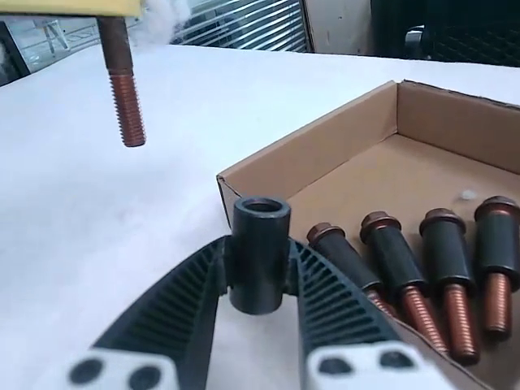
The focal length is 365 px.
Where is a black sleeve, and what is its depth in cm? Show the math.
Pixel: (260, 252)
Edge pixels: (258, 314), (260, 197)
Size in pixels = sqrt((260 - 258)^2 + (314 - 197)^2) = 117 px
Real size: about 4.0 cm
Depth = focal length * real size / size in pixels = 365 * 4.0 / 117 = 12.5 cm
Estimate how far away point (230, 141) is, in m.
0.309
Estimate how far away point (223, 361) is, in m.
0.157
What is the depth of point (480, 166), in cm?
24.6
